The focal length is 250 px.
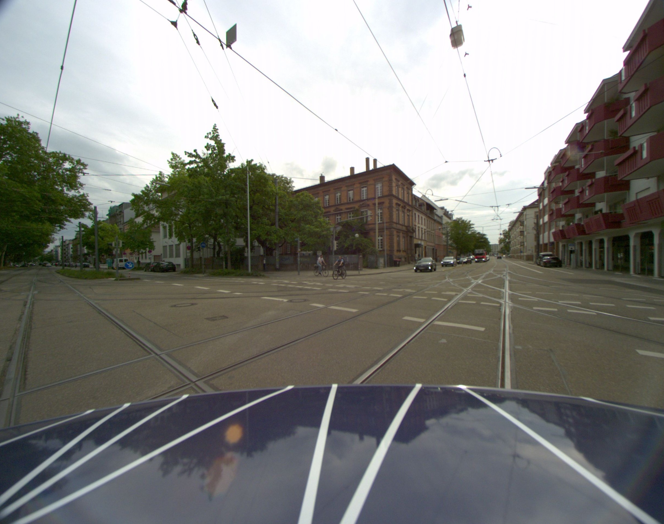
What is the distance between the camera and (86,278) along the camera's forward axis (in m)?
22.0

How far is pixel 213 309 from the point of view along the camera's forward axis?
8169 millimetres

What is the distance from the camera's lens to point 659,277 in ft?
48.2

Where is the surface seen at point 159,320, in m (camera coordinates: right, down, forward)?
(-4.71, 1.59, 6.87)

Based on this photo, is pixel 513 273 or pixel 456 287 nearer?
pixel 456 287

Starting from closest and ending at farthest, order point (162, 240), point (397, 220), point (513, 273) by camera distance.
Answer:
1. point (513, 273)
2. point (397, 220)
3. point (162, 240)

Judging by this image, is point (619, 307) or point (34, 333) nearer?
point (34, 333)

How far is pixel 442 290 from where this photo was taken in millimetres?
10803

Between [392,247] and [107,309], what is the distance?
112 ft

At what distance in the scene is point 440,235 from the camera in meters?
72.2

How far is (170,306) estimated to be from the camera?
8885 mm

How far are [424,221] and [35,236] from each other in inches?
3834

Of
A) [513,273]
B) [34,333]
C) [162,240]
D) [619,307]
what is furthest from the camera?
[162,240]

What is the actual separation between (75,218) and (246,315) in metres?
50.0

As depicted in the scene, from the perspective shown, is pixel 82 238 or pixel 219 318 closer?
pixel 219 318

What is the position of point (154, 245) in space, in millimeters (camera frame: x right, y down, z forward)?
(-32328, -3137, 45890)

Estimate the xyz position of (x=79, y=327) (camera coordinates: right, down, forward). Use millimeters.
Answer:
(-6357, 1640, 6371)

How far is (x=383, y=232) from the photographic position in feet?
127

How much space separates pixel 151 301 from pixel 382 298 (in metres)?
9.14

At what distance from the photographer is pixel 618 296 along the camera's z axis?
894 cm

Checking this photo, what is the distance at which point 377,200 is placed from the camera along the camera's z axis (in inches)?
1337

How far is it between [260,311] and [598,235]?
1269 inches

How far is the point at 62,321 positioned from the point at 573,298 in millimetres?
15858
